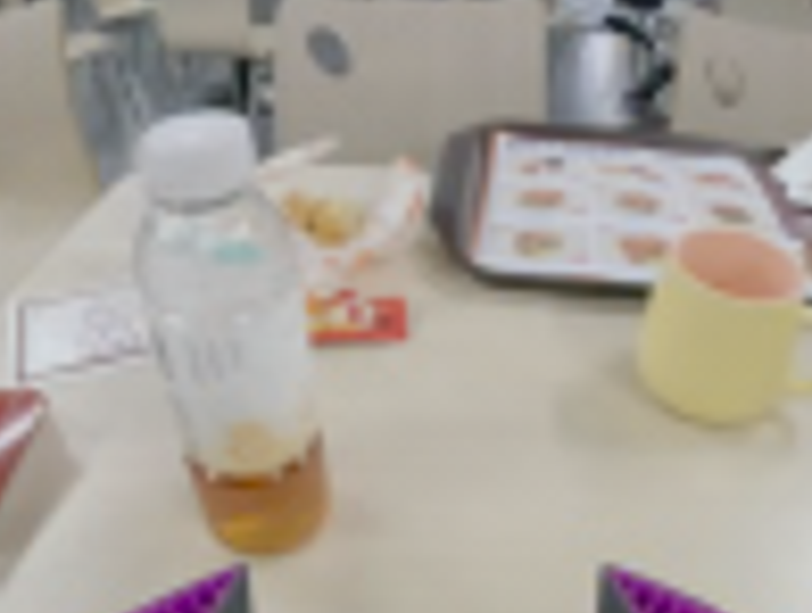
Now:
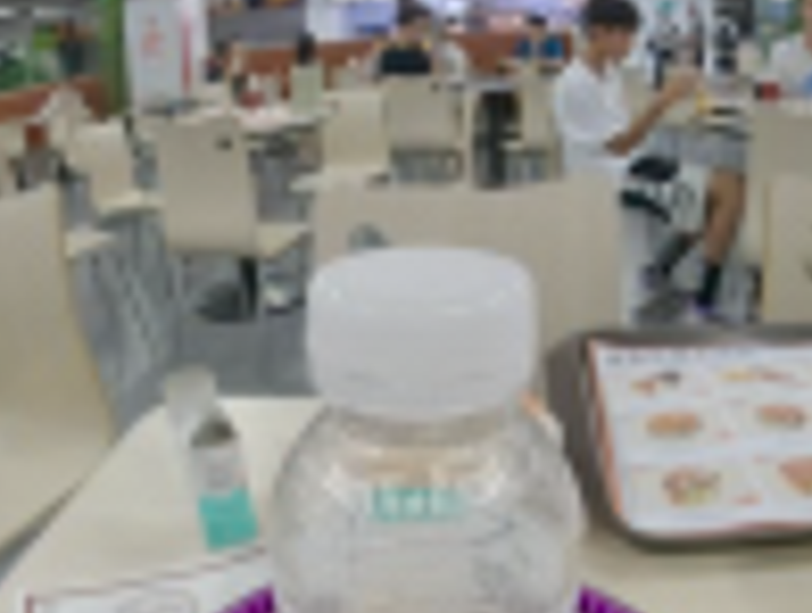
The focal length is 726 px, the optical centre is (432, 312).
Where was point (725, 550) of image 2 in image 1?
[549, 293]
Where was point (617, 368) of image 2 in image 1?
[512, 151]
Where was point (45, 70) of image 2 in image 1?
out of view
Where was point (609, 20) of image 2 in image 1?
out of view
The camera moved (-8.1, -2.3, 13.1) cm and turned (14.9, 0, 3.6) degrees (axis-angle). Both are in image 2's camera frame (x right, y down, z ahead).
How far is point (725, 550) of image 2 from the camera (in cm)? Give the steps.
Same point in image 1: (549, 293)
Lens distortion: too large to triangulate
Depth by eye ≈ 38.0 cm
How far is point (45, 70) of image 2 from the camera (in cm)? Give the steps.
Same point in image 1: out of view, so can't triangulate
Depth by eye ≈ 701.1 cm
